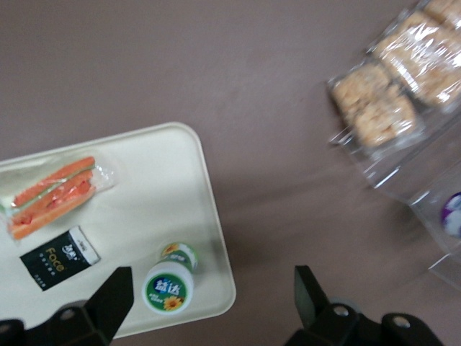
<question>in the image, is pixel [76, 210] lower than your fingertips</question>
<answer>No</answer>
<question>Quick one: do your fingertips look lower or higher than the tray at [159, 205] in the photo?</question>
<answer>Lower</answer>
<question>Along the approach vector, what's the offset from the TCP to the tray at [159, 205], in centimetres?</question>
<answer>About 21.2 cm</answer>
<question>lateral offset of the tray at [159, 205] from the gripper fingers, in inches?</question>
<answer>Left by 3.5 in</answer>
